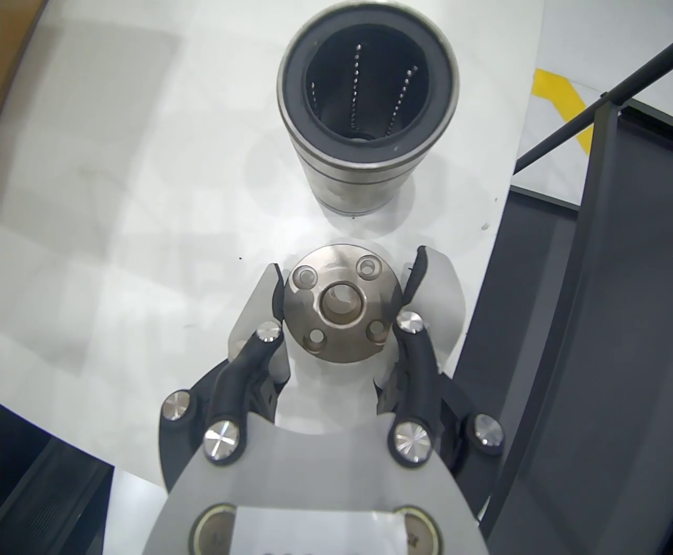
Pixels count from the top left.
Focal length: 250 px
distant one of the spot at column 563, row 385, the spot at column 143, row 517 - the spot at column 143, row 517
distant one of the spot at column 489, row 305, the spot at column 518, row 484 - the spot at column 489, row 305
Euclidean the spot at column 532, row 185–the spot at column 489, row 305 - 40.5 centimeters
